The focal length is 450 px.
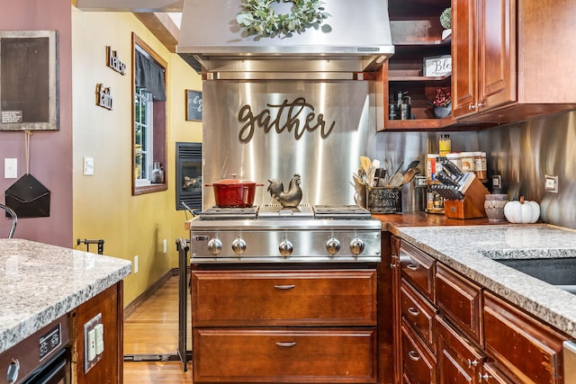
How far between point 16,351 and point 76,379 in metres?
0.25

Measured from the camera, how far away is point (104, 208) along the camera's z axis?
9.96 feet

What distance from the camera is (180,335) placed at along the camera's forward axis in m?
2.58

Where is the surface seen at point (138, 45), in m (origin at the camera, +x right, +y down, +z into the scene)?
(-1.23, -1.20, 3.71)

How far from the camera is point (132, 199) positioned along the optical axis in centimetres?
360

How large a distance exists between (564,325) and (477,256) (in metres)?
0.55

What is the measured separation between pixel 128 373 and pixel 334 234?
1400 millimetres

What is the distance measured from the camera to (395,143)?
2824 mm

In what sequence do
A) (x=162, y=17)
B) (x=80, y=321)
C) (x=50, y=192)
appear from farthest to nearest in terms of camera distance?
(x=162, y=17), (x=50, y=192), (x=80, y=321)

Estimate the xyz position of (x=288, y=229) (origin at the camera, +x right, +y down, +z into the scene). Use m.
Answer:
(0.00, 0.18, 2.17)

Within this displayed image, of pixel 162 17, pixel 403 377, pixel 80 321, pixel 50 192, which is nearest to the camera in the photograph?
pixel 80 321

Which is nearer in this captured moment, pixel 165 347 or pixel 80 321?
pixel 80 321

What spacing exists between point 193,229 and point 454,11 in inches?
64.4

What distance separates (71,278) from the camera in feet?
3.38

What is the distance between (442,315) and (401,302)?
549 mm

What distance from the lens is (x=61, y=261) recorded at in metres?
1.22

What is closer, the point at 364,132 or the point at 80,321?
the point at 80,321

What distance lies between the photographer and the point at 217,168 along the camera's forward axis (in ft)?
9.27

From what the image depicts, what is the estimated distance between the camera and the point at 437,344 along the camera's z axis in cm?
154

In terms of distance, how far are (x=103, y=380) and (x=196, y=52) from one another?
1.75 metres

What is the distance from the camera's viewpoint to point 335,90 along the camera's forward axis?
2844 millimetres

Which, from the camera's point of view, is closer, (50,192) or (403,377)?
(403,377)

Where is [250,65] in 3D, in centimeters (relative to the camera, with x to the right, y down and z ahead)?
(-23, -77, 276)
